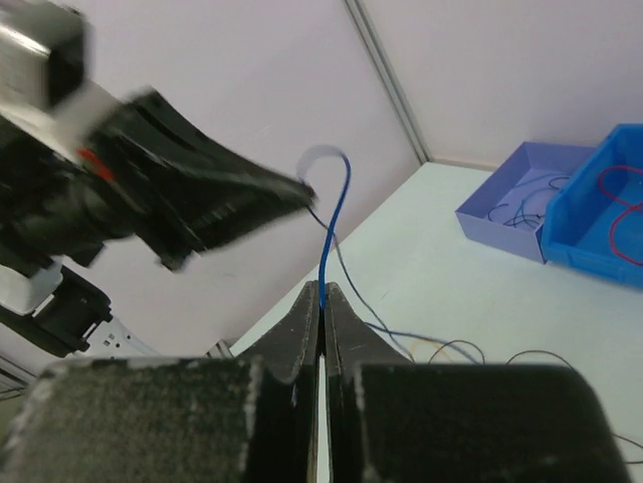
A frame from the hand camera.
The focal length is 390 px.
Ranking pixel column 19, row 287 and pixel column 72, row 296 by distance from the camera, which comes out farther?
pixel column 72, row 296
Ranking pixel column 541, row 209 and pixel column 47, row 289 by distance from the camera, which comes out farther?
pixel column 541, row 209
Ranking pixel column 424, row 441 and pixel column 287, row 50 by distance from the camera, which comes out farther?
pixel column 287, row 50
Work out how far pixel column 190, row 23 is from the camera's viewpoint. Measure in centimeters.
74.0
